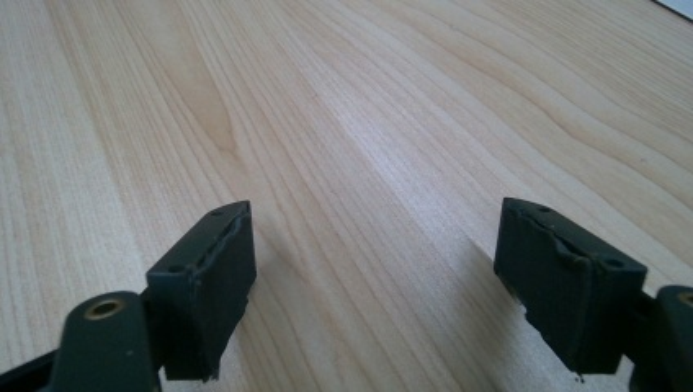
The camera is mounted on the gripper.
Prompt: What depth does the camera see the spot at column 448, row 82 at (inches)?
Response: 5.6in.

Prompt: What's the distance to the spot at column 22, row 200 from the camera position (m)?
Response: 0.116m.

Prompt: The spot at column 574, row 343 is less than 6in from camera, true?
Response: Yes.

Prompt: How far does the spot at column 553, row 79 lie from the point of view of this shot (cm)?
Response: 14.4cm.

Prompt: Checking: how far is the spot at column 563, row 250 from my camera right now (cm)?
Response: 6.8cm.

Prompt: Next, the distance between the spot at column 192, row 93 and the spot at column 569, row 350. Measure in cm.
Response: 14.4cm.

